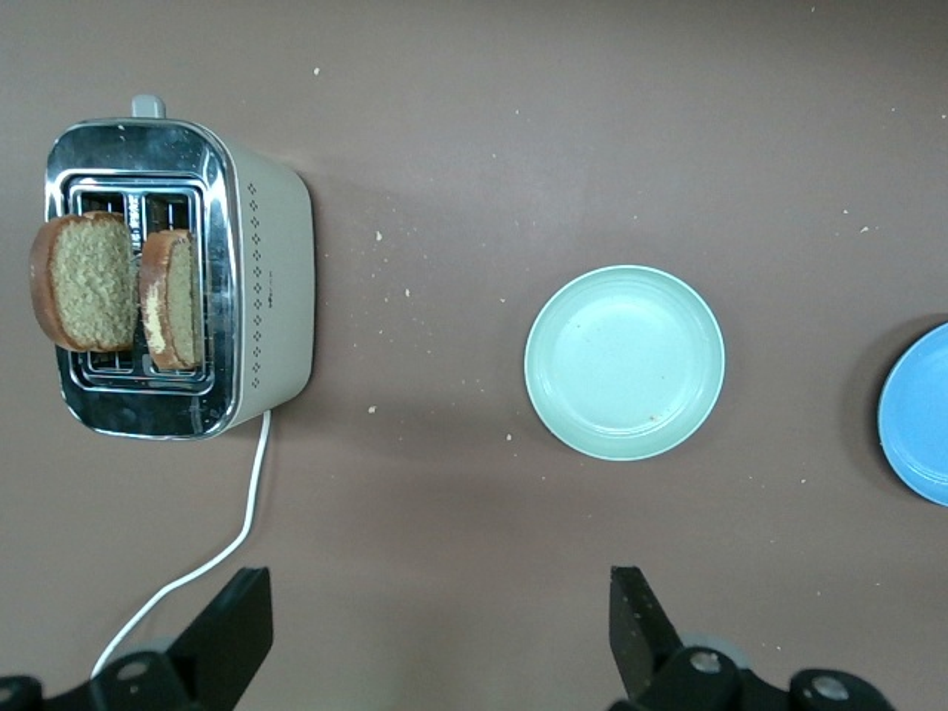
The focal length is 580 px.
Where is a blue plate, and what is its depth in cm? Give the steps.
Position in the image: (913, 403)
Opposite edges: (913, 345), (913, 489)
Apparent size = 489 - 345 = 144 px
True size ≈ 14.5 cm
Distance = focal length * true size / apparent size = 580 * 14.5 / 144 = 58.4 cm
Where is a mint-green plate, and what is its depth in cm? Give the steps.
Position in the image: (624, 363)
Opposite edges: (525, 362), (725, 362)
Apparent size = 725 - 525 = 200 px
True size ≈ 19.9 cm
Distance = focal length * true size / apparent size = 580 * 19.9 / 200 = 57.7 cm
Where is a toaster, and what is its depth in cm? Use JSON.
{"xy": [169, 174], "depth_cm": 42.1}
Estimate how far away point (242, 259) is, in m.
0.440
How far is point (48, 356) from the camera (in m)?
0.645
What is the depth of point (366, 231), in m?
0.596
